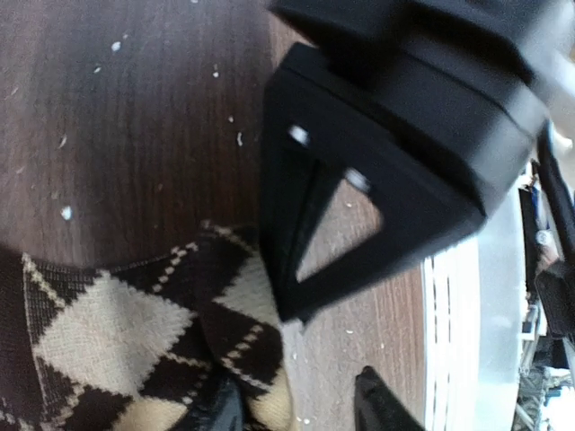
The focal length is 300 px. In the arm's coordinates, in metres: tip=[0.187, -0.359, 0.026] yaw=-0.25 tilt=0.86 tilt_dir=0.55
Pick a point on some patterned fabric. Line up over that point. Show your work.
Patterned fabric: at (119, 349)
Going straight down, the gripper lands at: (262, 365)
Offset right in the image ≈ -0.055 m
Offset up in the image ≈ 0.012 m
Image right, in the arm's axes = (cos(yaw), sin(yaw)) = (cos(-0.25), sin(-0.25)) = (0.969, -0.247)
Image up, in the arm's axes = (-sin(yaw), cos(yaw)) = (0.247, 0.969)
Move = offset right × image right + offset up × image up = -0.055 × (0.969, -0.247) + 0.012 × (0.247, 0.969) = (-0.050, 0.025) m
New position = tip + move = (0.187, -0.359) + (-0.050, 0.025) = (0.137, -0.334) m
Length of the move = √((-0.050)² + 0.025²) = 0.056 m
Lined up before the move (within 0.02 m)? 0.056 ≥ 0.02, so no
